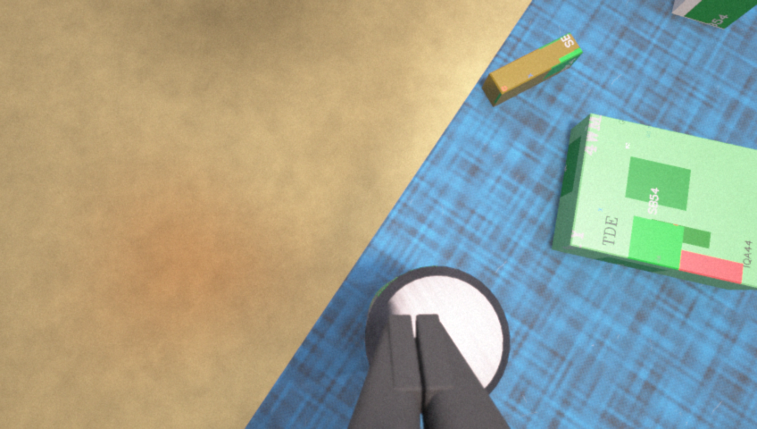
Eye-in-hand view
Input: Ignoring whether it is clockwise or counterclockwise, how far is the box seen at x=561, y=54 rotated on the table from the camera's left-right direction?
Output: 28 degrees
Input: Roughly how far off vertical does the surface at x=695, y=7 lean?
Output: 0 degrees
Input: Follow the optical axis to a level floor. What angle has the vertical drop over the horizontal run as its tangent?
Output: 80 degrees
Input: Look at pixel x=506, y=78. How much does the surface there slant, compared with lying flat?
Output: 0 degrees
